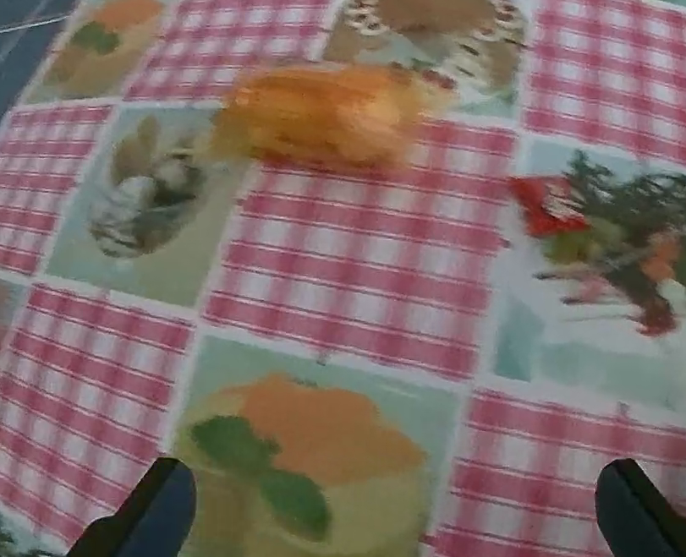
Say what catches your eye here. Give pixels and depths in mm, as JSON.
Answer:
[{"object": "small red candy", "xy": [551, 205], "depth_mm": 193}, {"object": "orange wrapped bun", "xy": [323, 125], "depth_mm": 212}]

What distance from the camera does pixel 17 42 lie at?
38.8 centimetres

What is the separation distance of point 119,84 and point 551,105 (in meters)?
0.266

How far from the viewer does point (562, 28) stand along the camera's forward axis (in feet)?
0.813

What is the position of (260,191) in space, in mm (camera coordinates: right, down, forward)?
(-39, -42, 245)

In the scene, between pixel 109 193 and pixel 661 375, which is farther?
pixel 109 193

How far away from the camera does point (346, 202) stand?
23.3cm

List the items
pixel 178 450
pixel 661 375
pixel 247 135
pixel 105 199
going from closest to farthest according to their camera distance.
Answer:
pixel 661 375 < pixel 178 450 < pixel 247 135 < pixel 105 199

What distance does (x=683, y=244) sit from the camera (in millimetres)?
191

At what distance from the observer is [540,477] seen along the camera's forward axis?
17.0 cm

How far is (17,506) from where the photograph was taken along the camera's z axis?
0.209 metres

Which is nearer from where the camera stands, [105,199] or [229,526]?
[229,526]

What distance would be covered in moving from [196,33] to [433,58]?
0.529 ft

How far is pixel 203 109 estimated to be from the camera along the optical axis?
0.277 m

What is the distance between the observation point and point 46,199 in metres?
0.283

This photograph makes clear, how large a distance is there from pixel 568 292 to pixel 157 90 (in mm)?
259

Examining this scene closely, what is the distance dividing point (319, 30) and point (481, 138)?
126mm

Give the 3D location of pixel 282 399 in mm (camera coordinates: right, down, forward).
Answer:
(-25, 48, 204)
